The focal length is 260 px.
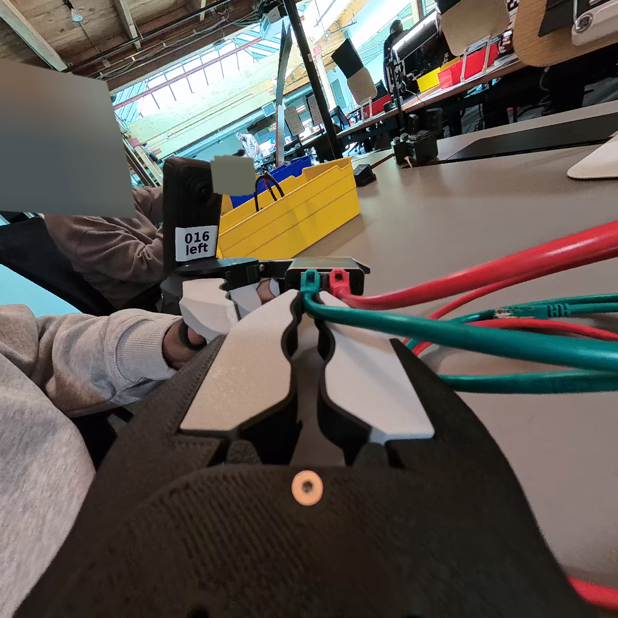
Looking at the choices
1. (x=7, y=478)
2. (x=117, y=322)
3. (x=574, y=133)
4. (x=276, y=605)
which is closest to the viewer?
(x=276, y=605)

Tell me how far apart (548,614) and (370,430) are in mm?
37

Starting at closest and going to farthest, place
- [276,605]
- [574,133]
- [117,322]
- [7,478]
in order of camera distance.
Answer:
[276,605], [7,478], [117,322], [574,133]

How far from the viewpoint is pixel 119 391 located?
0.294m

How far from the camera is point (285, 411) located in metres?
0.071

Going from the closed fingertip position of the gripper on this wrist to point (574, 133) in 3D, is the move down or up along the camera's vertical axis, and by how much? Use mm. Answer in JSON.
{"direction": "up", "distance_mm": 257}

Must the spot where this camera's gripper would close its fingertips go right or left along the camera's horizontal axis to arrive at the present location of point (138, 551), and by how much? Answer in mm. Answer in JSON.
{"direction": "left", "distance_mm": 27}

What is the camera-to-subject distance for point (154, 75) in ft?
15.415

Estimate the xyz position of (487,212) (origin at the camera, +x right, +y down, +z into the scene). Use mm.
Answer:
(224, -121, 326)

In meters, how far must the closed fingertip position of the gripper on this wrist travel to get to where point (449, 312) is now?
0.147

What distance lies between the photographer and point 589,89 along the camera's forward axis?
6.526 feet

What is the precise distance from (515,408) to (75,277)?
3.831 feet

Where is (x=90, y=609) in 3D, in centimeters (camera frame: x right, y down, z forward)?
(-3.1, 4.3, 3.7)

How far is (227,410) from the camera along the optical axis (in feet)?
0.227

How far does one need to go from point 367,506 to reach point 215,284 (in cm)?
15.2

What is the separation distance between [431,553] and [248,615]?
0.097ft

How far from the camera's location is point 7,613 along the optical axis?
0.432ft

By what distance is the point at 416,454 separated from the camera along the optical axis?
0.061 meters

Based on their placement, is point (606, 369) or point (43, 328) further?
point (43, 328)

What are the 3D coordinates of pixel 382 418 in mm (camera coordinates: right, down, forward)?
(19, 29, 68)

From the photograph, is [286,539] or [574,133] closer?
[286,539]

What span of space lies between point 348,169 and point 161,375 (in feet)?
1.442

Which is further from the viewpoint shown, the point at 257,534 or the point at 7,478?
the point at 7,478

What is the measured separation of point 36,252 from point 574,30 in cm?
123.5

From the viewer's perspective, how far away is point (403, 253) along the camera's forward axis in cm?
33.6

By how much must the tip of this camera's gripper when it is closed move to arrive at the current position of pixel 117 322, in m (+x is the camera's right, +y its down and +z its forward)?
(-0.216, 0.023, 0.147)

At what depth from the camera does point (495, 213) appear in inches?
12.42
